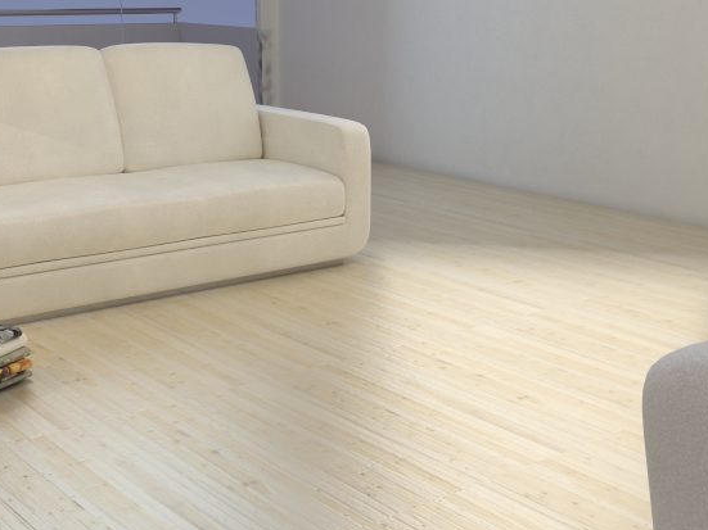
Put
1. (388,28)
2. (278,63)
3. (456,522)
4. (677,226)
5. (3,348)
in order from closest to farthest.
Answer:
(456,522)
(3,348)
(677,226)
(388,28)
(278,63)

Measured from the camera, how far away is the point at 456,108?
21.7 feet

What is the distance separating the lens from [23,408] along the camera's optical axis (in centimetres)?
309

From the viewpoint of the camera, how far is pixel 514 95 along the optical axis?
20.4 feet

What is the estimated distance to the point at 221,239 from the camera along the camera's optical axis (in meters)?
4.23

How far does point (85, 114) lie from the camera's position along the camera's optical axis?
4.43 metres

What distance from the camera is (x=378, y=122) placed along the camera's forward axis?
719cm

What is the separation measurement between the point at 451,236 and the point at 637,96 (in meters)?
1.25

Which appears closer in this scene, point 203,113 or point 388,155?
point 203,113

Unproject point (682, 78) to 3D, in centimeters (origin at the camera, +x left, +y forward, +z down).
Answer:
(-155, 534, -87)

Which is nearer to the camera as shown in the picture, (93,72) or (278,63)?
(93,72)

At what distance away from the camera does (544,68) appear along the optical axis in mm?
6021

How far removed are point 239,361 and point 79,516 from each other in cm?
106

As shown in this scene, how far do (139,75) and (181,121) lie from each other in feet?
0.80

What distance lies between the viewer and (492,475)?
8.72ft

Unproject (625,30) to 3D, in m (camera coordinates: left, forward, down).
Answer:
(-1.32, 5.57, -1.15)

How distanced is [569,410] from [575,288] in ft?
4.21

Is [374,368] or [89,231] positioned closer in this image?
[374,368]

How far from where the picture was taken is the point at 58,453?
279 centimetres

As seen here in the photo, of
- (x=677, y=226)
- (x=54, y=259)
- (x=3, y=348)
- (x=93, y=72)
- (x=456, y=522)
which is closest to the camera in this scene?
(x=456, y=522)

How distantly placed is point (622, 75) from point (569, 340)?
237 centimetres

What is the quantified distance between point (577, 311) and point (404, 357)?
0.81 meters

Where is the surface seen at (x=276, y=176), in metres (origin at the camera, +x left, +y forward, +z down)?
(0.30, 4.43, -0.34)
